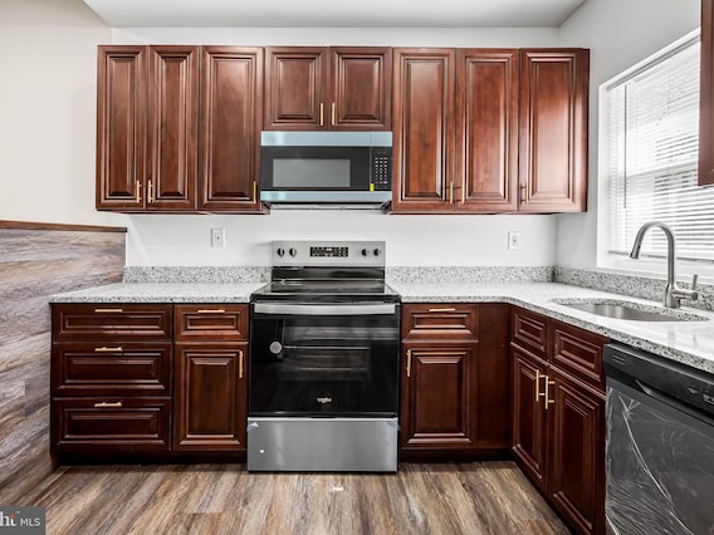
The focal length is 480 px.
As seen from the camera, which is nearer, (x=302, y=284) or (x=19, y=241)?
(x=19, y=241)

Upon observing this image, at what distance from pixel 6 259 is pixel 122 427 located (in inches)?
37.9

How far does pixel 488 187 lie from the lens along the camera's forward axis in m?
2.74

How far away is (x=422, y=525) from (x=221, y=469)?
108 cm

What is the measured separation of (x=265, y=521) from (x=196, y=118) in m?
2.08

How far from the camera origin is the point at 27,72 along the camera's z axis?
312cm

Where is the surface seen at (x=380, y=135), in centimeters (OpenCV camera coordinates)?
(13, -73, 265)

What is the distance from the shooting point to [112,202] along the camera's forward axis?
2714 millimetres

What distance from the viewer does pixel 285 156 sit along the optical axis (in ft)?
8.64

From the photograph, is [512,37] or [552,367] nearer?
[552,367]

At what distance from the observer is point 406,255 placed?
3.12m

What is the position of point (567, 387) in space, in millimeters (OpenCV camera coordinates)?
(827, 471, 1870)

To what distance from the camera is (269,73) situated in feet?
8.80

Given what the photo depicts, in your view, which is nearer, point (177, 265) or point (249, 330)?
point (249, 330)

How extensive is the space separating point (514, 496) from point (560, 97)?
2.14m

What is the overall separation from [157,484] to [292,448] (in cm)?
65

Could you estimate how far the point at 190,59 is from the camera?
2.68 metres

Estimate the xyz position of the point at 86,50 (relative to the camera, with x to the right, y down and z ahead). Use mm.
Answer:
(-1744, -1397, 3096)

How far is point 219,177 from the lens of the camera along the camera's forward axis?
2698 mm

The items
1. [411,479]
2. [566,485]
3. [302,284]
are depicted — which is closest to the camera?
[566,485]

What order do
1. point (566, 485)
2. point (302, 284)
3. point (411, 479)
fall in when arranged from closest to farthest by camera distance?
point (566, 485) → point (411, 479) → point (302, 284)

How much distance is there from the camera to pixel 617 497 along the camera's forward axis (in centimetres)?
146

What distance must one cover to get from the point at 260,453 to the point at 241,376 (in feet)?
1.30
